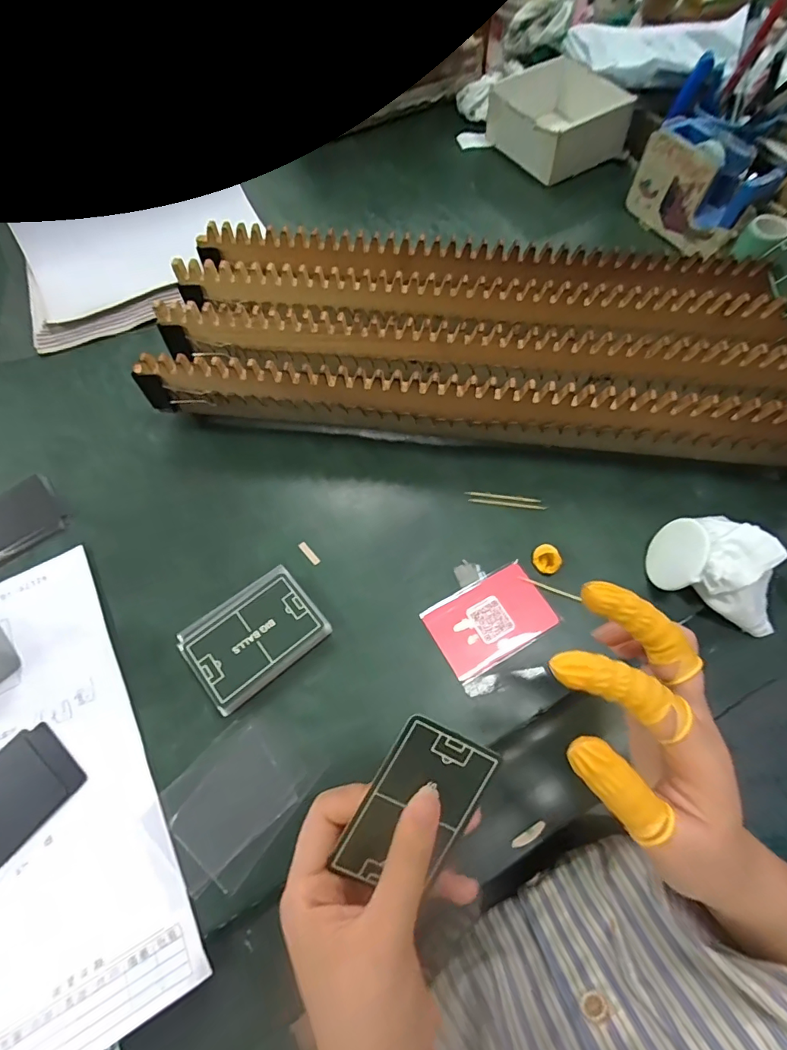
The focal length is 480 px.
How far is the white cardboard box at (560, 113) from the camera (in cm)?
59.2
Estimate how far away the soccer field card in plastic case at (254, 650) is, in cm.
33.6
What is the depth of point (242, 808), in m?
0.29
